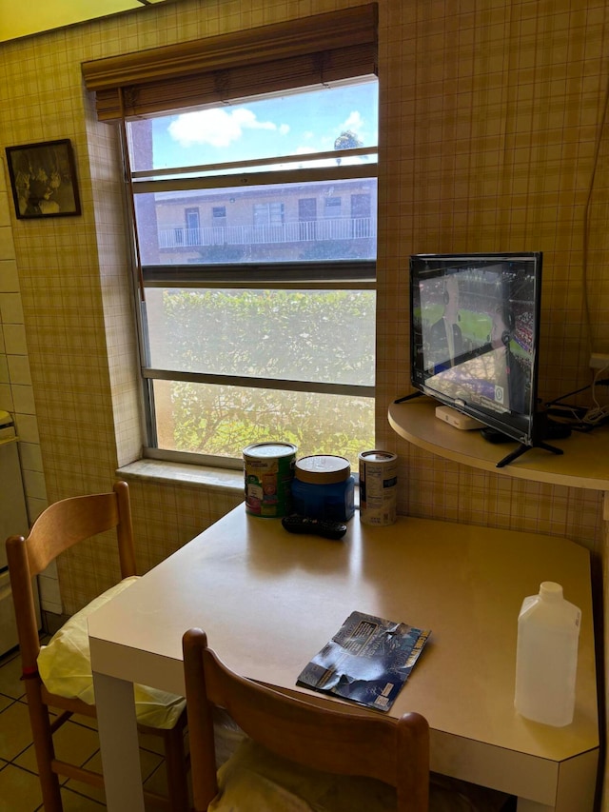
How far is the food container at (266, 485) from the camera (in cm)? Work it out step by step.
Opposite edges: (269, 442), (269, 518)
Actual size across the view ~ 20.6 cm
Apparent size = 518 - 442 = 76 px
Focal length ~ 610 px
Distance = focal length * actual size / apparent size = 610 * 20.6 / 76 = 165.3 cm
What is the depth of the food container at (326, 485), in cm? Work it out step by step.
Opposite edges: (324, 454), (324, 521)
Actual size across the view ~ 17.8 cm
Apparent size = 521 - 454 = 67 px
Distance = focal length * actual size / apparent size = 610 * 17.8 / 67 = 162.1 cm
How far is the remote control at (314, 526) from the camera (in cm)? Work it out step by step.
Opposite edges: (281, 521), (346, 534)
Actual size across the view ~ 16.9 cm
Apparent size = sqrt((346 - 281)**2 + (534 - 521)**2) = 66 px
Distance = focal length * actual size / apparent size = 610 * 16.9 / 66 = 156.2 cm
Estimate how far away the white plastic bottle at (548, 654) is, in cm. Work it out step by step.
Opposite edges: (551, 581), (540, 724)
Actual size across the view ~ 21.2 cm
Apparent size = sqrt((551 - 540)**2 + (724 - 581)**2) = 143 px
Distance = focal length * actual size / apparent size = 610 * 21.2 / 143 = 90.4 cm
